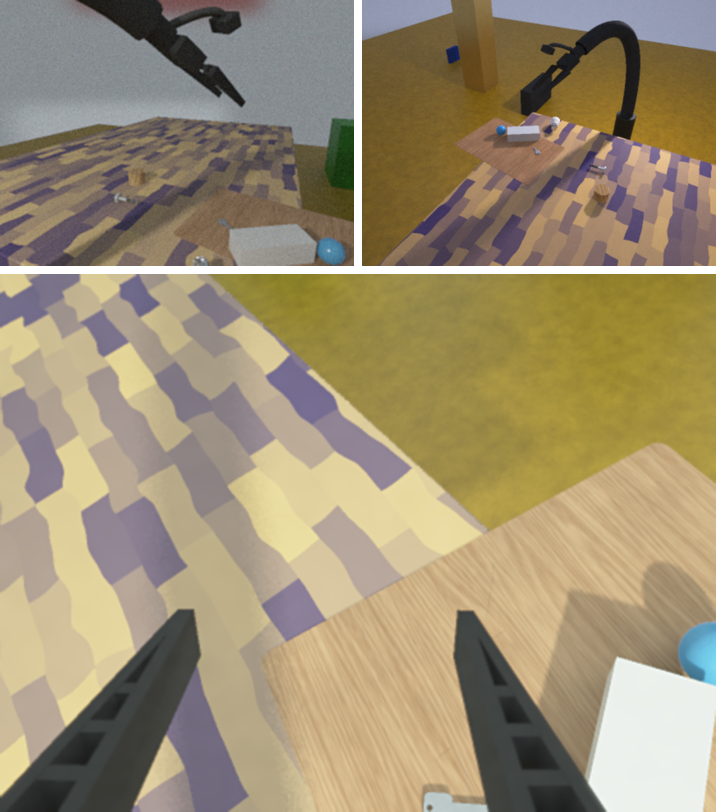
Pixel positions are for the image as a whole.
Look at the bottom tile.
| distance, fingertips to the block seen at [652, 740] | 10.6 in |
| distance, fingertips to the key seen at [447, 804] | 10.7 in |
